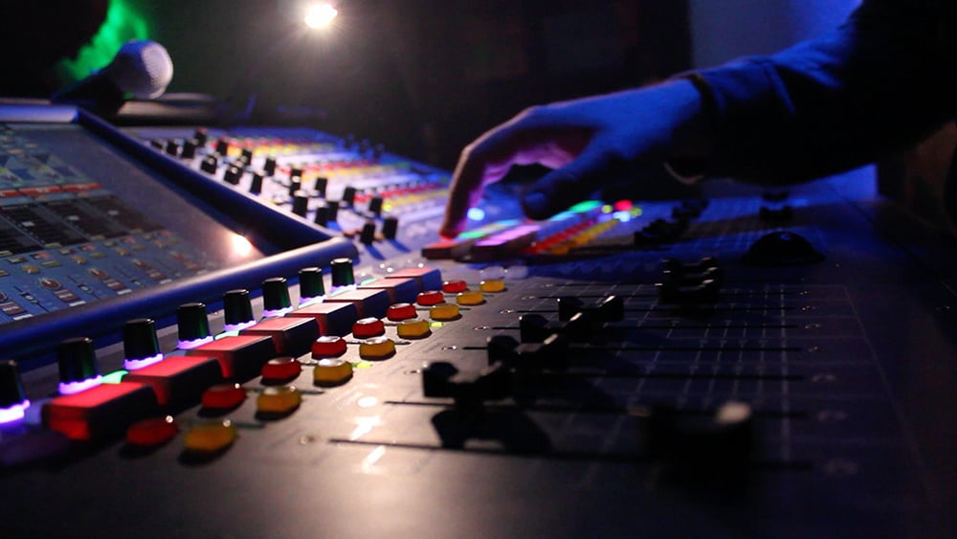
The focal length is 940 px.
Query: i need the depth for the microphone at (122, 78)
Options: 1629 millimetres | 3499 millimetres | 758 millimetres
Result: 758 millimetres
